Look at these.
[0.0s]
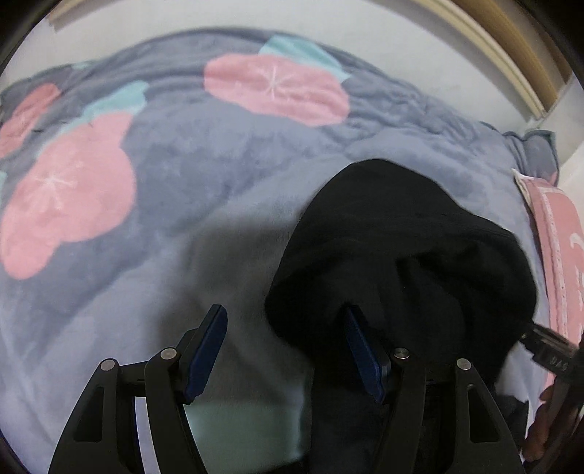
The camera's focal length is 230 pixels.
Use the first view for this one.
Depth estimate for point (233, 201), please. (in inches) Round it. 7 inches
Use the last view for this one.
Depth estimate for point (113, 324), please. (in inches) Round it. 5 inches
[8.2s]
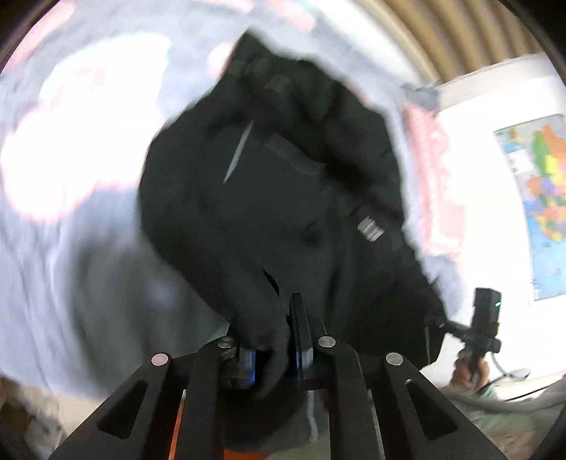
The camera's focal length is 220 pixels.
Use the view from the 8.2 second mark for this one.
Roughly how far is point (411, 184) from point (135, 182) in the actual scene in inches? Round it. 35 inches
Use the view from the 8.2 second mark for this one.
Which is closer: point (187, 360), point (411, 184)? Point (187, 360)
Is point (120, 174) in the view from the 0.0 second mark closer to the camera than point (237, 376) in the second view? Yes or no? No
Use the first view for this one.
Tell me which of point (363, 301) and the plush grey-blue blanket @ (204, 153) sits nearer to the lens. Point (363, 301)
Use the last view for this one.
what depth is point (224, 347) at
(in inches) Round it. 3 inches
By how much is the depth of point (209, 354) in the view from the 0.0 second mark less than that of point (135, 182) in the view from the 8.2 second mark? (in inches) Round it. 4 inches
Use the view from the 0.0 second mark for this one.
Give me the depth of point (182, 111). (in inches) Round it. 8 inches
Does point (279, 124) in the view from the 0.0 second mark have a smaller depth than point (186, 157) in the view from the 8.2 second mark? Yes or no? No
